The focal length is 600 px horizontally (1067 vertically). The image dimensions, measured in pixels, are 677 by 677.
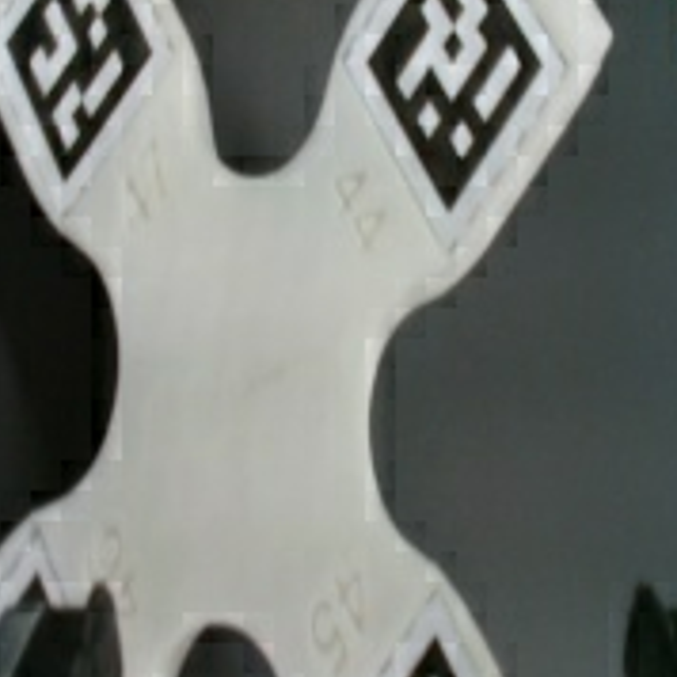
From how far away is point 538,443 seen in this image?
0.578 feet

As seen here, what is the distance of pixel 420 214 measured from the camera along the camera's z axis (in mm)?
97

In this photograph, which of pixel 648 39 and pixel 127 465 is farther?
pixel 648 39

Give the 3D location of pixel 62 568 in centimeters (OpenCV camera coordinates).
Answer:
(-4.4, 2.1, 9.7)

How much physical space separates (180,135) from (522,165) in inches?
2.25

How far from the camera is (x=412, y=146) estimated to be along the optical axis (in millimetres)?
98

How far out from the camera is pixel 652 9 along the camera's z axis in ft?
0.689

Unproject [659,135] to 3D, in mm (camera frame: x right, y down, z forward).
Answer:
(111, -39, 207)

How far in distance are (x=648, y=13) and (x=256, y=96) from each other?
0.479ft

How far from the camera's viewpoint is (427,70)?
99mm

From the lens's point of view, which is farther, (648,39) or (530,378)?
(648,39)

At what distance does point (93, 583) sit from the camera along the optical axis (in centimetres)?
9.6

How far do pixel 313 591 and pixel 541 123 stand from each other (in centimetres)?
5.6

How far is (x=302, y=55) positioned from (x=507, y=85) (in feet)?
0.216

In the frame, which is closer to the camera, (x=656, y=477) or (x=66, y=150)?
(x=66, y=150)

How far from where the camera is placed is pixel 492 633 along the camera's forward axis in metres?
0.165

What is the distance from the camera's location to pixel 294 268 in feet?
0.323

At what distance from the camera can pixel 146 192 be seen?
0.336 ft

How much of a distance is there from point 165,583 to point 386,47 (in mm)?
61

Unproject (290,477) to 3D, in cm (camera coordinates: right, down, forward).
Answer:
(-0.8, 1.2, 9.5)

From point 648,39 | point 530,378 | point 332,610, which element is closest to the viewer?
point 332,610

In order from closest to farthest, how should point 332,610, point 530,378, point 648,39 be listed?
1. point 332,610
2. point 530,378
3. point 648,39
